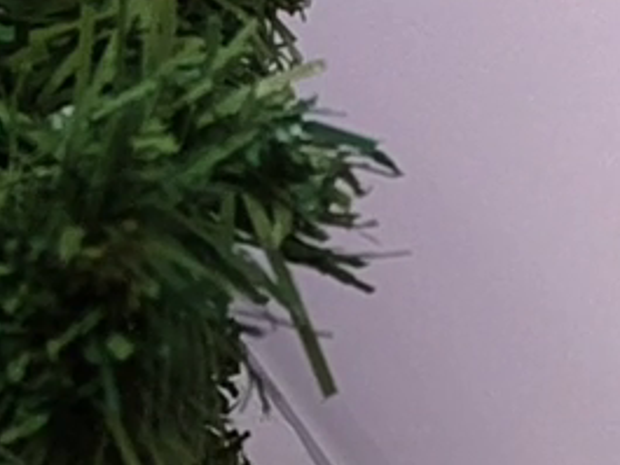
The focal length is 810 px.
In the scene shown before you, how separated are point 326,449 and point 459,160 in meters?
0.256

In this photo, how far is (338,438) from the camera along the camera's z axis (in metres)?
0.635

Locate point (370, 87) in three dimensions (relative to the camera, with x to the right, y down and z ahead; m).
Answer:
(0.049, -0.116, 0.639)

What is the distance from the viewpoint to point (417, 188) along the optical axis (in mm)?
609

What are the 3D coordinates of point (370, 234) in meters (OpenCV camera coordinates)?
(0.048, 0.002, 0.632)

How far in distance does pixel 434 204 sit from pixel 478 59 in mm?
114

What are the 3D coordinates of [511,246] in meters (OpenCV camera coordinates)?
(0.142, 0.008, 0.560)

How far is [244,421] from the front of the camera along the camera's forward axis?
0.589m

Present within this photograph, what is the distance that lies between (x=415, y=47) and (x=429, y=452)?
1.014 feet

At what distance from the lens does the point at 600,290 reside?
51.7cm

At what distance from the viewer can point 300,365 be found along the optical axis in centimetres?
65.8

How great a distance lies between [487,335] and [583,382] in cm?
7.9

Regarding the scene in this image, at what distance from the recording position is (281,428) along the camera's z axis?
1.994 feet

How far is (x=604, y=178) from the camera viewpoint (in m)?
0.521

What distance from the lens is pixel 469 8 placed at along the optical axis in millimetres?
591

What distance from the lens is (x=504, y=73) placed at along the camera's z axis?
57.1cm

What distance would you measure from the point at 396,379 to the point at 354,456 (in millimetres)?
74
